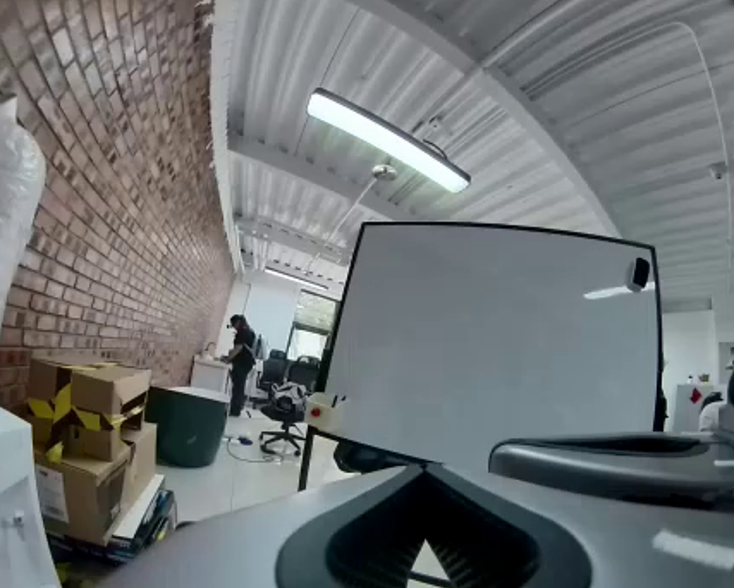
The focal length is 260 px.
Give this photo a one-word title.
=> Workspace
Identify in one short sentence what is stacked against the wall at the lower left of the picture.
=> It is a pile of cardboard boxes.
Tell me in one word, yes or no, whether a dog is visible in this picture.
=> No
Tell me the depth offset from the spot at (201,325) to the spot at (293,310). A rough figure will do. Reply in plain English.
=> Along the viewing axis, the spot at (293,310) lies beyond the spot at (201,325) by 1.5 m.
